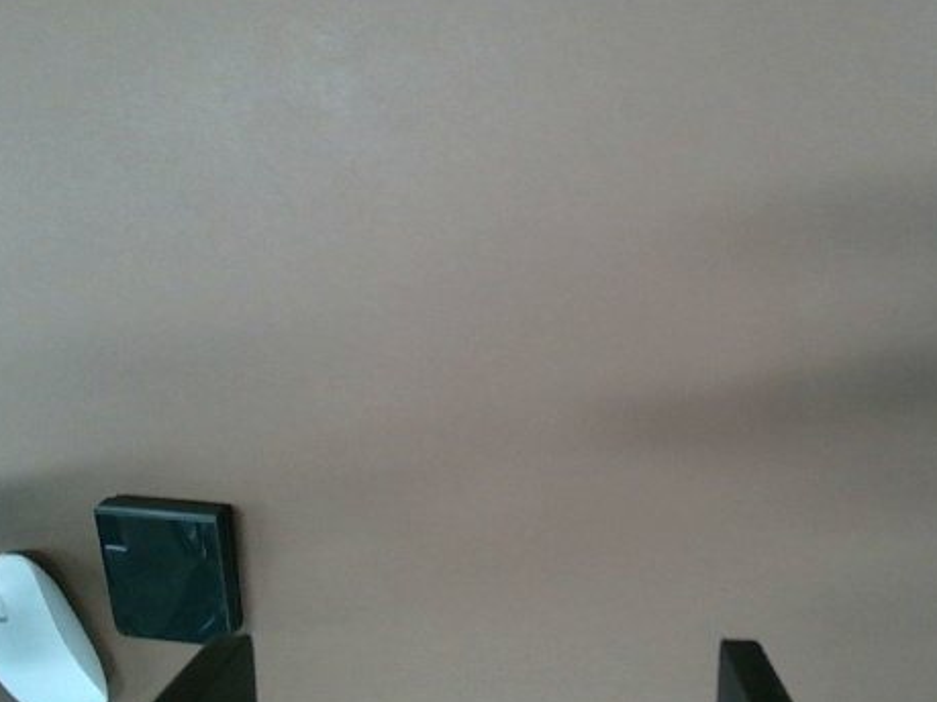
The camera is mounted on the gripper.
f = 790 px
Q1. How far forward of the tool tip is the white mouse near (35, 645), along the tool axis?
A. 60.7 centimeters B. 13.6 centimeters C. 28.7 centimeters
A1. C

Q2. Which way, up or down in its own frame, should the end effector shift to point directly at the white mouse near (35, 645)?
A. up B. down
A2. B

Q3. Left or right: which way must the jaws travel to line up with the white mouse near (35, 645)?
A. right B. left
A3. B

